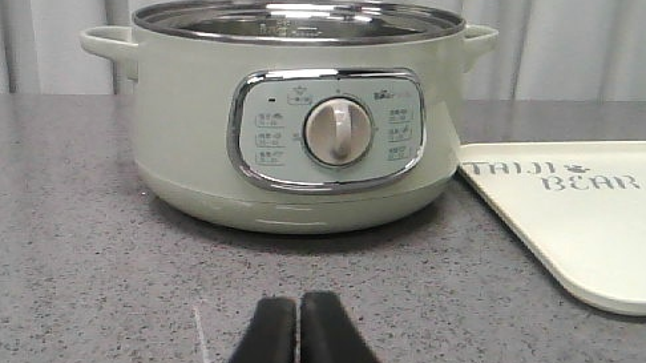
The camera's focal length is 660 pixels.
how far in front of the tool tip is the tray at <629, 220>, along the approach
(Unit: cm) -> 31.5 centimetres
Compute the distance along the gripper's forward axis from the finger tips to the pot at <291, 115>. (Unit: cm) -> 26.2 centimetres
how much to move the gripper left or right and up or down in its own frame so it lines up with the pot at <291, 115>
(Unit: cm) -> 0.3 centimetres right, 3.5 centimetres down
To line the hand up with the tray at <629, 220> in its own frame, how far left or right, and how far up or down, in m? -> 0.240 metres right, 0.130 metres down
